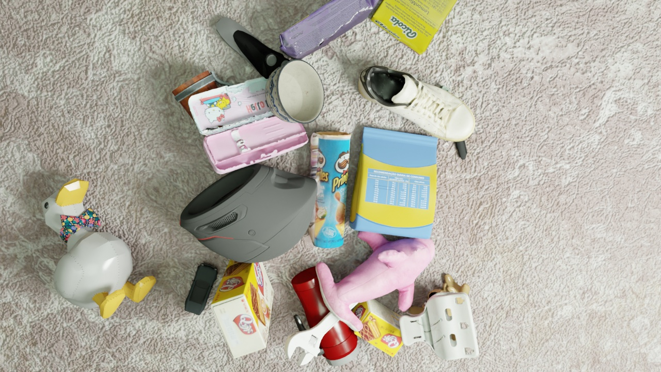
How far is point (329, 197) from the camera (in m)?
0.908
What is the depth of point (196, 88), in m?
0.863
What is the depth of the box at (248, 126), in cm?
88.7
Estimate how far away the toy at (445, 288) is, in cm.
101.0
